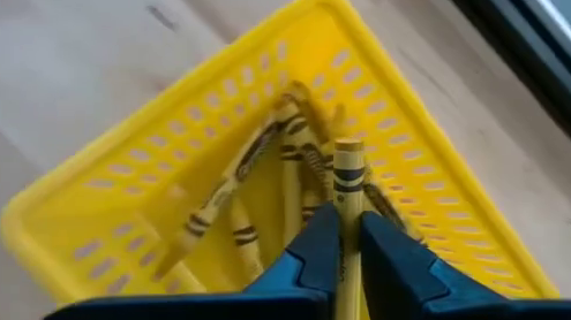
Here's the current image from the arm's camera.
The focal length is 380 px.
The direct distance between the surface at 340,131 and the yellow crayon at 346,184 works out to 2 in.
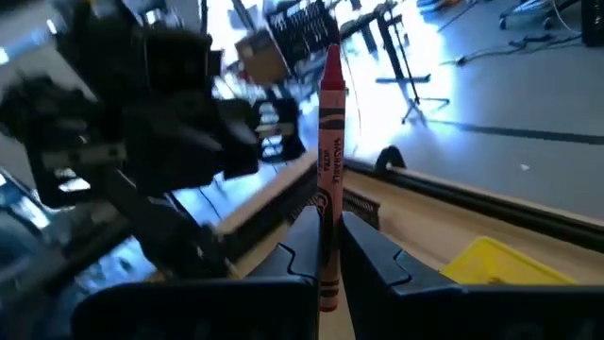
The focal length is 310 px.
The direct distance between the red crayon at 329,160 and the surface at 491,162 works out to 76 in.
